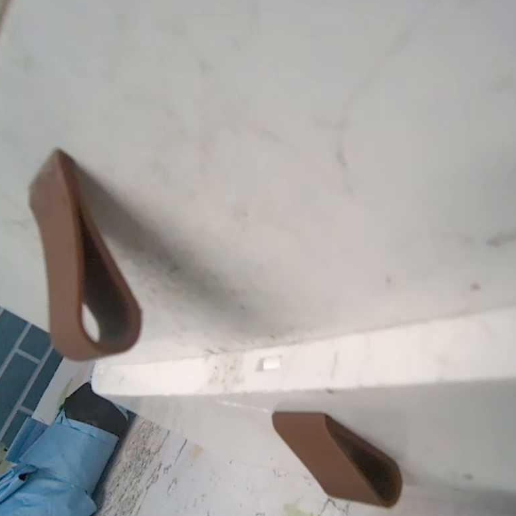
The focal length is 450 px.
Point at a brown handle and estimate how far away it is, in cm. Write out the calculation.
Location: (82, 272)
Endpoints: (32, 183), (109, 354)
Span in pixels = √((109 - 32)² + (354 - 183)²) = 188 px
Actual span ≈ 3.3 cm
Distance from the camera = focal length · actual span / span in pixels = 450 · 3.3 / 188 = 7.9 cm
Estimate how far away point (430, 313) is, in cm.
7.3
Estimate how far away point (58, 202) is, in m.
0.08
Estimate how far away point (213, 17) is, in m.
0.05
